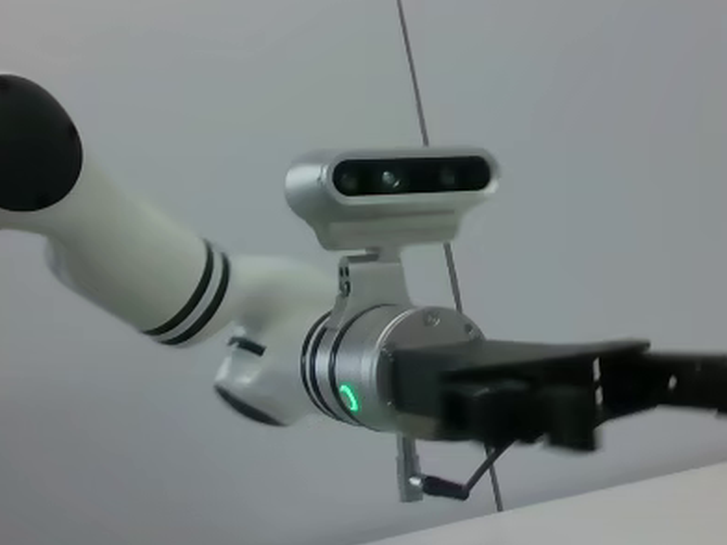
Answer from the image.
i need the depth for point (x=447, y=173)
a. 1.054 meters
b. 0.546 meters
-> b
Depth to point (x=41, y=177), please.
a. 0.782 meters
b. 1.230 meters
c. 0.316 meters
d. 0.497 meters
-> d
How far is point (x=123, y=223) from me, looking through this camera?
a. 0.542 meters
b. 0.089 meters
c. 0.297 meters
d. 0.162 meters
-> a
